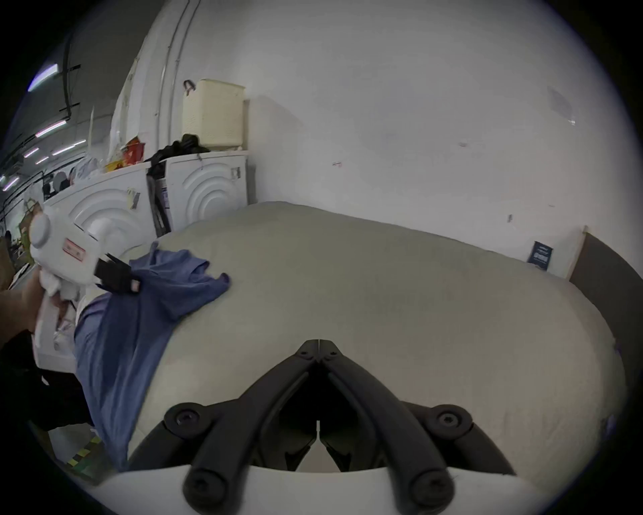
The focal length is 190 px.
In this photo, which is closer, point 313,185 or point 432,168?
point 432,168

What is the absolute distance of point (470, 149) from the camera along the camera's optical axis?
62.7cm

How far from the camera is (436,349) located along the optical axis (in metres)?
0.264

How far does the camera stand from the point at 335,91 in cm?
78.3

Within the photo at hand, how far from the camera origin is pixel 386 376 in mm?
228

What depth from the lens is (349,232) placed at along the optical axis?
76.0 cm

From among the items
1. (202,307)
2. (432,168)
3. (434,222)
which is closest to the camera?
(202,307)

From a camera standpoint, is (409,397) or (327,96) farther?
(327,96)

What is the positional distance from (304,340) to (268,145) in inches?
48.84

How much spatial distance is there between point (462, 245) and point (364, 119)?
2.608ft

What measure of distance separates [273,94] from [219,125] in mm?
406

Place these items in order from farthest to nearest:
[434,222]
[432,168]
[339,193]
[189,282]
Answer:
1. [339,193]
2. [434,222]
3. [432,168]
4. [189,282]

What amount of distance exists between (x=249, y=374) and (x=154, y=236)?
3.001ft

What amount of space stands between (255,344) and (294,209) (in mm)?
899

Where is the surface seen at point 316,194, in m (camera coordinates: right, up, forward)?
(-0.030, 0.379, 1.095)

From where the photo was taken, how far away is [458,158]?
0.676 metres

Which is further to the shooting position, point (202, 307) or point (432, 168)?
point (432, 168)

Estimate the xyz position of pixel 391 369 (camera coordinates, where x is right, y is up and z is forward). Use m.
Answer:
(0.102, -0.164, 0.238)

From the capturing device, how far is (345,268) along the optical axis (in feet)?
1.616

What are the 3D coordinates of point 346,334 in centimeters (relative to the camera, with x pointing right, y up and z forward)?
(4.1, -12.7, 30.0)

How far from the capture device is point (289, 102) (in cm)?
91.2

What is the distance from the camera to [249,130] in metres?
1.106

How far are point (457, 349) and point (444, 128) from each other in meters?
0.938
